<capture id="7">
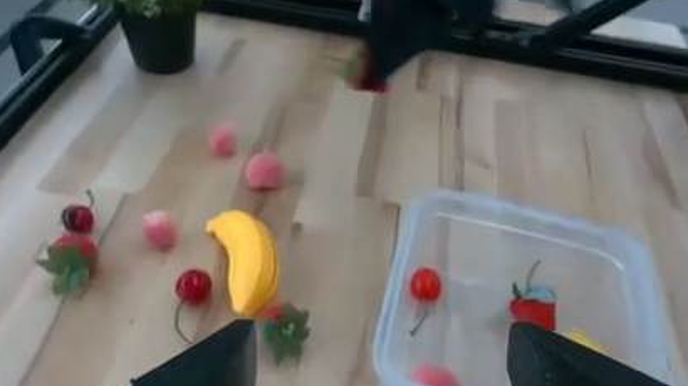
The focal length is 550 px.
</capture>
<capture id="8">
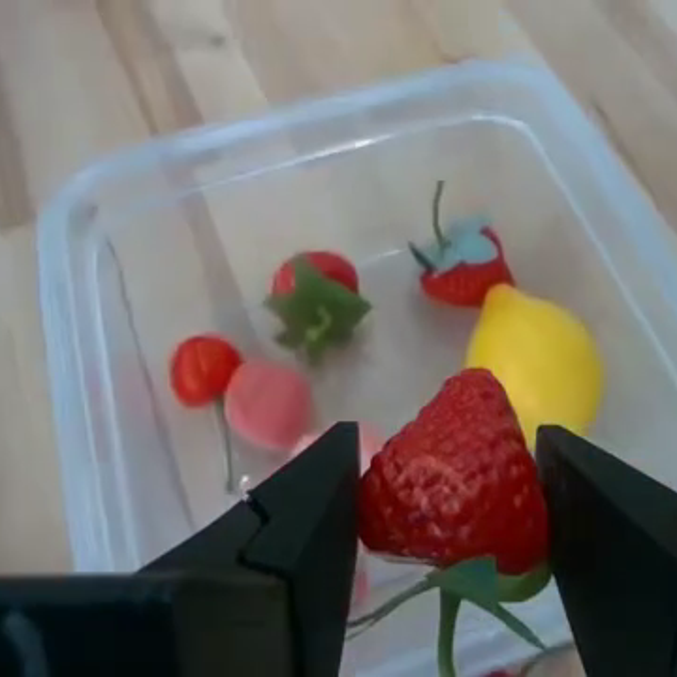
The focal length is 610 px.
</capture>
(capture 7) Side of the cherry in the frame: left.
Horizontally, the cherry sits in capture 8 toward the left.
